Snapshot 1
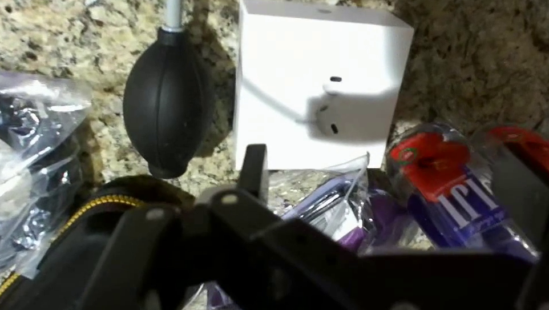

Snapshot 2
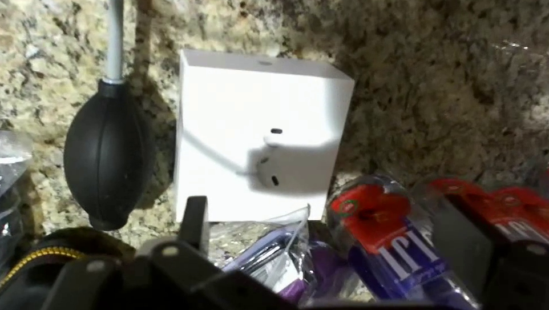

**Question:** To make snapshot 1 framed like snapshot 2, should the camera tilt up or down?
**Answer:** up

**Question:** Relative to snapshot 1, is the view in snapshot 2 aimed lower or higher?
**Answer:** higher

